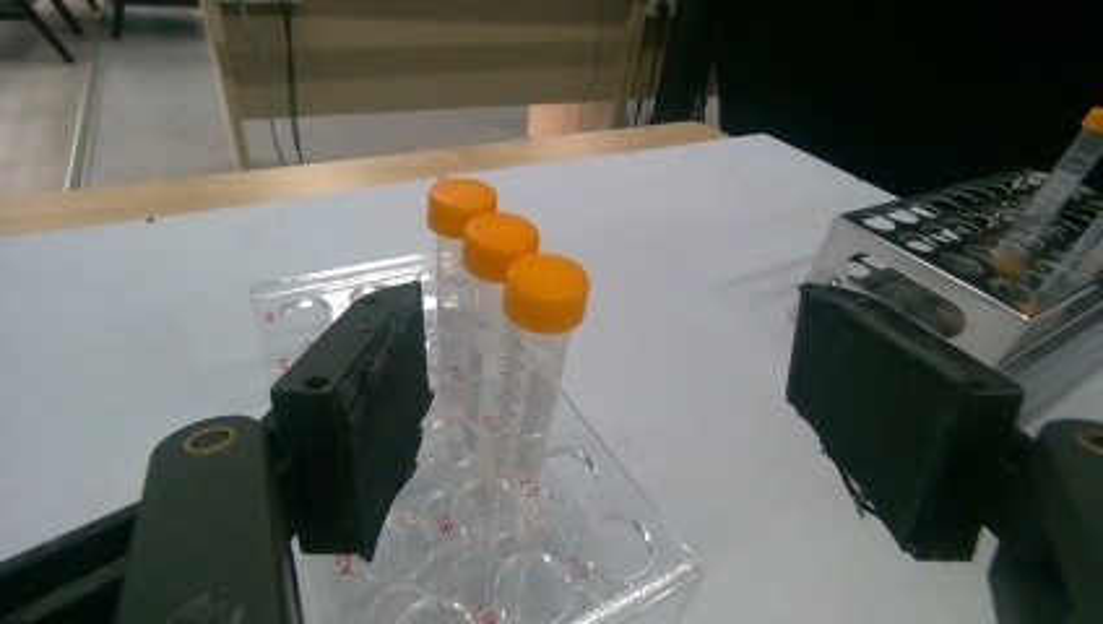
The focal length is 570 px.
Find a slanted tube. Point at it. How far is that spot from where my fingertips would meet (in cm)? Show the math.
Where the fingertips would meet: at (600, 321), depth ≈ 11.2 cm
Slanted tube: at (461, 196), depth ≈ 17.0 cm
Ahead = object depth − fingertip depth = 17.0 − 11.2 = 5.8 cm
Right of the fingertips ≈ -3.7 cm
Down from the fingertips ≈ -3.7 cm
Total distance = √(ahead² + right² + down²) = √(5.8² + (-3.7)² + (-3.7)²) = 7.8 cm
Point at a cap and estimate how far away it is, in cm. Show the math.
Pixel: (544, 292)
Edge pixels: (505, 293), (586, 293)
Span in the image = 586 − 505 = 81 px
Actual span ≈ 2.0 cm
Distance from the camera = focal length × actual span / span in the image = 570 × 2.0 / 81 = 14.1 cm
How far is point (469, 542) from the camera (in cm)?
13.9
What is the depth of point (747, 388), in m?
0.30
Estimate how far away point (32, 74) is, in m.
2.39
